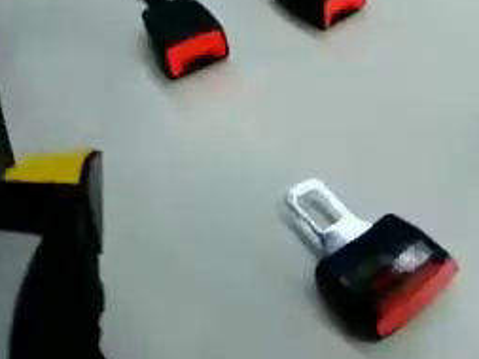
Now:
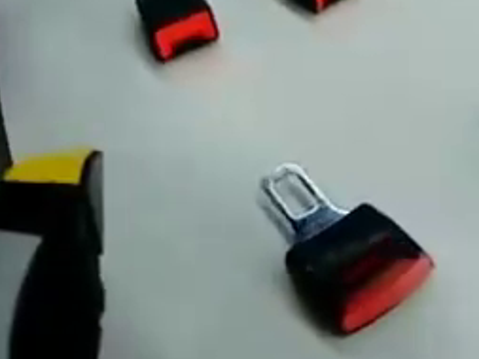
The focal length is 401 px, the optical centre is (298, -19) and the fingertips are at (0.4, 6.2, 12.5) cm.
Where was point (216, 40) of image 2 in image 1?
[226, 58]
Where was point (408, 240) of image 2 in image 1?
[434, 247]
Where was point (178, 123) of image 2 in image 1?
[192, 141]
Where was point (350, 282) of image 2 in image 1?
[380, 290]
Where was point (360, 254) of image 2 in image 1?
[390, 262]
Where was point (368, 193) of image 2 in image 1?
[388, 204]
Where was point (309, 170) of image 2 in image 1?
[329, 185]
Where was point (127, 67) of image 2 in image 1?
[136, 85]
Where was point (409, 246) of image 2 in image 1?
[436, 252]
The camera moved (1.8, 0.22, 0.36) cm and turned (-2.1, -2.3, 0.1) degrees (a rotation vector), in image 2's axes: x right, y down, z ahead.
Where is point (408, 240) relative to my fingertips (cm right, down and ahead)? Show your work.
Match in image 1: (434, 247)
Lens distortion: too large to triangulate
Depth by eye ≈ 13.4 cm
Right of the camera ≈ 4.5 cm
Down from the camera ≈ 10.6 cm
Offset = (right, down, depth) - fingertips = (4.5, 10.6, 13.4) - (0.4, 6.2, 12.5) = (4.1, 4.4, 0.9) cm
Between the fingers? no
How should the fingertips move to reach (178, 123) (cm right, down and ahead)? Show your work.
Match in image 1: (192, 141)
Lens distortion: large, but it mostly cancels out here
Without the rotation = (192, 141) rotated by (2.1, 2.3, -0.1) degrees = (211, 123)
Parallax in x = 211 - 178 = 33 px
Pixels from centre = 211 - 298 = -87 px
Depth = (focal length · move right - pixels from centre · move ahead) / parallax = (401 · 1.8 - (-87) · 0.36) / 33 = (721.8 - (-31.32)) / 33 = 753.12 / 33 = 22.8 cm
Right of the camera ≈ -7.3 cm
Down from the camera ≈ 8.8 cm
Offset = (right, down, depth) - fingertips = (-7.3, 8.8, 22.8) - (0.4, 6.2, 12.5) = (-7.7, 2.6, 10.3) cm
Between the fingers? no
